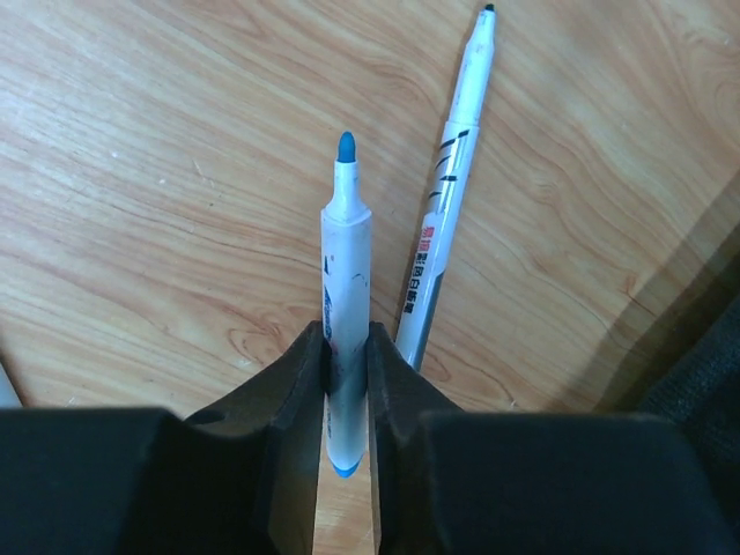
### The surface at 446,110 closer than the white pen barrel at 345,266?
no

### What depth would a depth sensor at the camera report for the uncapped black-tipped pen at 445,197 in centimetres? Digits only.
13.4

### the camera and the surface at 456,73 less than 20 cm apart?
yes

